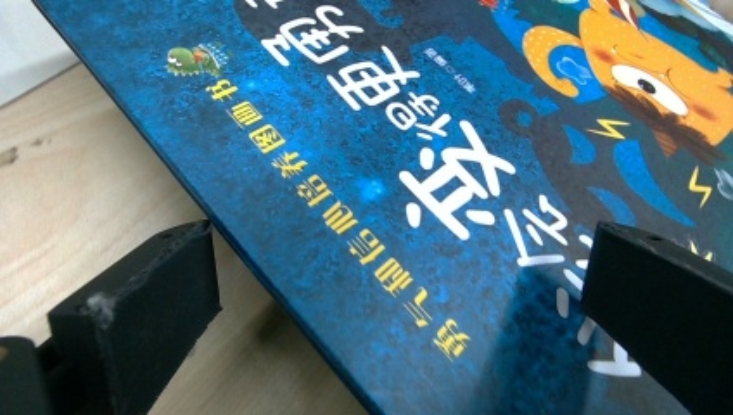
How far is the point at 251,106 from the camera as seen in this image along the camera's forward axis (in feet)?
0.32

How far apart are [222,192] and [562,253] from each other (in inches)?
3.52

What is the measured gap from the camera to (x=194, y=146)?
0.09 m

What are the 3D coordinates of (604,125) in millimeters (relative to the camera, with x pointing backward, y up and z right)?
(-148, 33, 96)

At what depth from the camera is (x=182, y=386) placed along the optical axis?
0.10 m

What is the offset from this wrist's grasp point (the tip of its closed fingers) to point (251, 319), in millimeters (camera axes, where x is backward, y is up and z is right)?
(-5, -29, -46)

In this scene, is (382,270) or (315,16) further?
(315,16)

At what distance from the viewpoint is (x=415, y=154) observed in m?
0.10

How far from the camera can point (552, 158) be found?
0.408 ft

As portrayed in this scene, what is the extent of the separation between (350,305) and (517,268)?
0.148 ft

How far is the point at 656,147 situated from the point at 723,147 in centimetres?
4.4

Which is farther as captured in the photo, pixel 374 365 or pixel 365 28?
pixel 365 28

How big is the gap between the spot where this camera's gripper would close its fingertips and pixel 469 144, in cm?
3.4

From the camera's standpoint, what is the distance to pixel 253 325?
0.12 m

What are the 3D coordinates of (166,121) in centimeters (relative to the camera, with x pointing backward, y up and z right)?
(-9.0, 2.1, -4.8)

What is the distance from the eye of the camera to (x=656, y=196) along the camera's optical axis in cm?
13.1

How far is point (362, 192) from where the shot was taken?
9.5cm

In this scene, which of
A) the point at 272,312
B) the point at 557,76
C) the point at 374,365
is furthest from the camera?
the point at 557,76

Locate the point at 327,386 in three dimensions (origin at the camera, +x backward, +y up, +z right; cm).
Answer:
(-11.5, -5.5, -1.1)

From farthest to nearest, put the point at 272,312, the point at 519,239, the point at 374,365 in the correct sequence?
the point at 272,312 → the point at 519,239 → the point at 374,365

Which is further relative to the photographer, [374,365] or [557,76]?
[557,76]

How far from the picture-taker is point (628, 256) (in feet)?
0.25

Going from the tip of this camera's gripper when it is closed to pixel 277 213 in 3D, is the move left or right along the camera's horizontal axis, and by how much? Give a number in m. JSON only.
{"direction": "left", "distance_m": 0.031}

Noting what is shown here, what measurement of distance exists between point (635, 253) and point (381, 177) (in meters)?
0.06

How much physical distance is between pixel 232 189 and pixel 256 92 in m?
0.03

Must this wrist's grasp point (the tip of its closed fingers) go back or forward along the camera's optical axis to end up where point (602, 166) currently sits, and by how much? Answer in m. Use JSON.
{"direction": "forward", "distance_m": 0.019}

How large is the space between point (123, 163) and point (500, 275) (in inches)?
5.03
